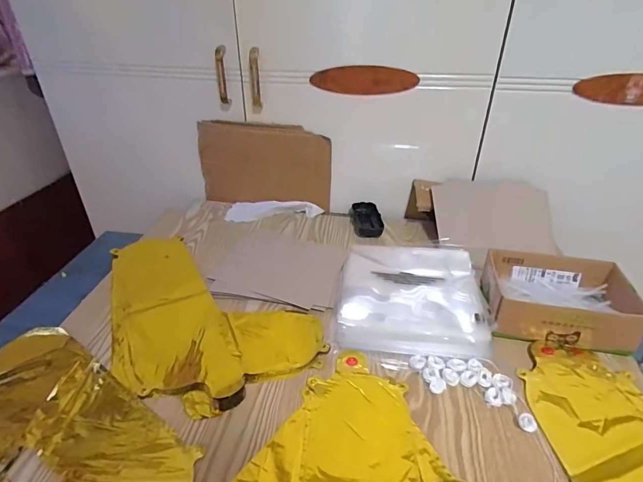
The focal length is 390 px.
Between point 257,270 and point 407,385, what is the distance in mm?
318

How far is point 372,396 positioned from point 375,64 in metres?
0.59

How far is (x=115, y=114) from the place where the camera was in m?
1.01

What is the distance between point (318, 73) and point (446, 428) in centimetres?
61.4

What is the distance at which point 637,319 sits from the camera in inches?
19.74

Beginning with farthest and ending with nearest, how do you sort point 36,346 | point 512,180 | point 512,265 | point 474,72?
point 512,180, point 474,72, point 512,265, point 36,346

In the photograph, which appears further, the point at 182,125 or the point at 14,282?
the point at 182,125

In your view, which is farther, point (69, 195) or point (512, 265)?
point (69, 195)

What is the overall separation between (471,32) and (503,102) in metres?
0.14

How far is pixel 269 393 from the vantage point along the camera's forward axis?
48.2 centimetres

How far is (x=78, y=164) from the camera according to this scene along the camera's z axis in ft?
3.27

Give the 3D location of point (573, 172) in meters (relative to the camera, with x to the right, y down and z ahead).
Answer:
(0.512, -0.140, 0.808)

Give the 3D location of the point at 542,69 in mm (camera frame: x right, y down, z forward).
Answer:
(395, -307, 709)

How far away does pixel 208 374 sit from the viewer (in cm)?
48.7

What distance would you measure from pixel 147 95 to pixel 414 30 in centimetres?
70.4

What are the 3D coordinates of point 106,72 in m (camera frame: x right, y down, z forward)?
(-0.535, -0.420, 0.977)

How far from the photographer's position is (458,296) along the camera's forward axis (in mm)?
601

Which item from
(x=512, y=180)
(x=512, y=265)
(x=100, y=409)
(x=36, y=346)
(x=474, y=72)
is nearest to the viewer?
(x=100, y=409)

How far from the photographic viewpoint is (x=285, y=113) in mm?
776

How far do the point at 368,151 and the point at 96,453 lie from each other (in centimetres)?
65.3

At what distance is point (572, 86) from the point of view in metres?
0.71

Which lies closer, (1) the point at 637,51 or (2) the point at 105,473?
(2) the point at 105,473

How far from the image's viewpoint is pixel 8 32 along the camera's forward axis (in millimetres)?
1006
